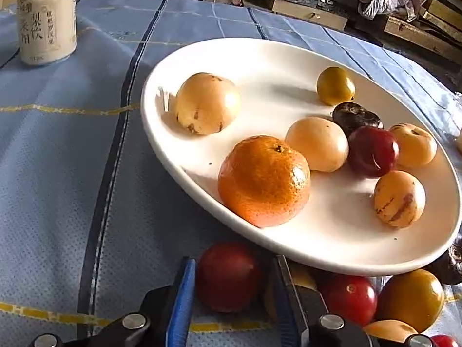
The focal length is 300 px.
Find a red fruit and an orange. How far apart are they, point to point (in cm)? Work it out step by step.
Red fruit: pixel (229, 283), depth ≈ 11.9 cm
Orange: pixel (263, 188), depth ≈ 13.5 cm
Gap in the image plane ≈ 4.2 cm
Depth gap = 13.5 − 11.9 = 1.6 cm
Straight-line distance = √(gap in the image plane² + depth gap²) = √(4.2² + 1.6²) = 4.5 cm
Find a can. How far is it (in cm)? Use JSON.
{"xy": [47, 21], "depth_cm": 20.9}
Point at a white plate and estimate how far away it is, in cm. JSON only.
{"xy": [282, 77], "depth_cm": 28.7}
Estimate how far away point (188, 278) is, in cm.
10.6
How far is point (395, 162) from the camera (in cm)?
19.2
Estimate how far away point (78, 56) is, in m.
0.261
